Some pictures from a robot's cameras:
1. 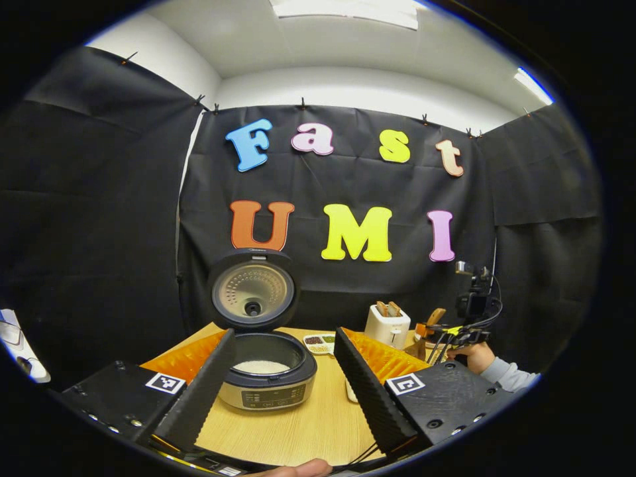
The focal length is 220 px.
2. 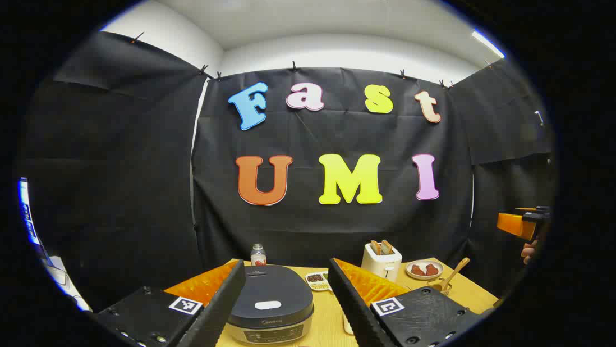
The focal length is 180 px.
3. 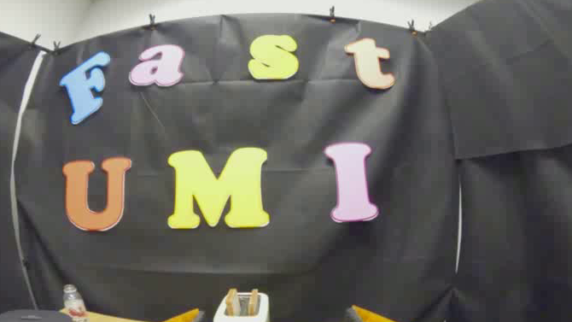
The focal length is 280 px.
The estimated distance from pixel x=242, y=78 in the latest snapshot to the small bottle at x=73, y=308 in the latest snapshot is 110.3cm.
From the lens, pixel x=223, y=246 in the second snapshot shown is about 85.1cm away.
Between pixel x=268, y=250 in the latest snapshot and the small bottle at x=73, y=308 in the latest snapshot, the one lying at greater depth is pixel x=268, y=250 in the latest snapshot.
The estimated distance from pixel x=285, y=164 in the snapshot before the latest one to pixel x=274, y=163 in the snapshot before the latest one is 5.6cm.
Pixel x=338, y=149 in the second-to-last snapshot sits 86.2cm from the camera.
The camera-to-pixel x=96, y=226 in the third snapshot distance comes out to 80.0cm.
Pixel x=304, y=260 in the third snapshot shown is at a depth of 87.1cm.
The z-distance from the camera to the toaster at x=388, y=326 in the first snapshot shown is 58.1cm.
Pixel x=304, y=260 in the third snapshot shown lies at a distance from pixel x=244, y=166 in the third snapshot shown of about 43.3cm.
